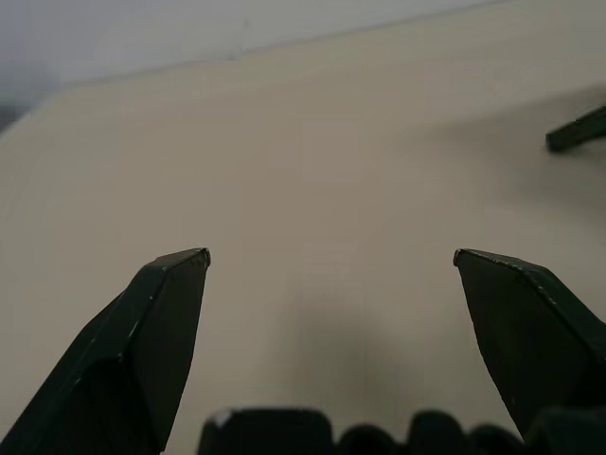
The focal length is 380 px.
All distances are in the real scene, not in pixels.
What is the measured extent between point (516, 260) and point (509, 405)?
31 mm

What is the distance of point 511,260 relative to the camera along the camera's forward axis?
0.273 feet

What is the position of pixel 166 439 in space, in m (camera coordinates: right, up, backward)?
(-0.026, -0.040, -0.070)

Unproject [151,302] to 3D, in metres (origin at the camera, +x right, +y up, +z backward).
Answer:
(-0.027, -0.013, -0.066)

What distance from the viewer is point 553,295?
69 mm

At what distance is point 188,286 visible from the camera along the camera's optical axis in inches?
3.33

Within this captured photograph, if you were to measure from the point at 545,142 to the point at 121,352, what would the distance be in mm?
274

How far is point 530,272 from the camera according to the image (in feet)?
0.243

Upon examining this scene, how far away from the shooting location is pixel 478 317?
0.296 ft

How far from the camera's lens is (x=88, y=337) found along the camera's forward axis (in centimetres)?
6.1

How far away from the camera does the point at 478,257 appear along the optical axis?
0.302 ft

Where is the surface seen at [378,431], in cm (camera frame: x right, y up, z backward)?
(1.2, -3.1, -5.7)

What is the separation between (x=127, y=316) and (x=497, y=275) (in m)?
0.076

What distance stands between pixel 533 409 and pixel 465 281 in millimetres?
35

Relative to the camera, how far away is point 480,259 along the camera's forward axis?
0.298ft

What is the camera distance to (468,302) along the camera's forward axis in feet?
0.314
